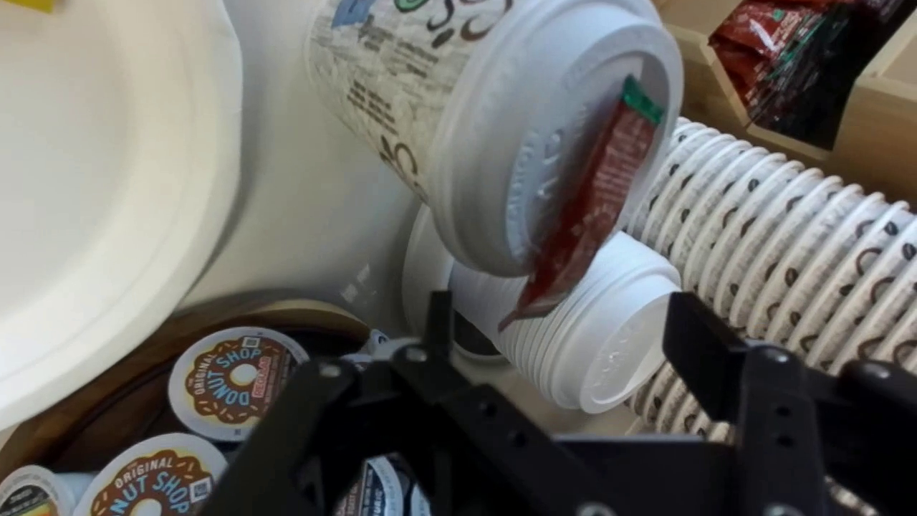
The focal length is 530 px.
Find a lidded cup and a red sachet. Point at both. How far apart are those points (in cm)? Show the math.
Lidded cup: at (422, 101), depth ≈ 14.4 cm
Red sachet: at (587, 206), depth ≈ 14.6 cm
Offset in the image plane ≈ 5.4 cm
Depth offset = 14.6 − 14.4 = 0.2 cm
Straight-line distance = √(offset in the image plane² + depth offset²) = √(5.4² + 0.2²) = 5.4 cm
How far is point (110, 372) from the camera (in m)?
0.201
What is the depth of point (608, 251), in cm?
24.5
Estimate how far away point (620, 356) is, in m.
0.247
